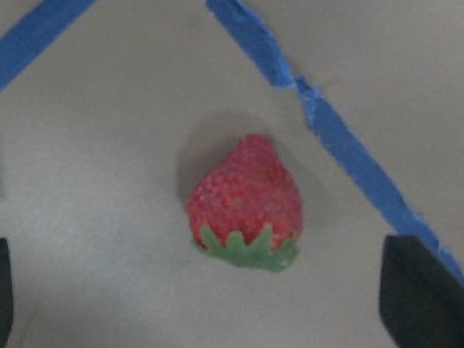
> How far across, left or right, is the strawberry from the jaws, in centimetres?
right: 1.3 cm
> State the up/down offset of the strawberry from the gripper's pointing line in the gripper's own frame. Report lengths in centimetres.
up: 1.0 cm
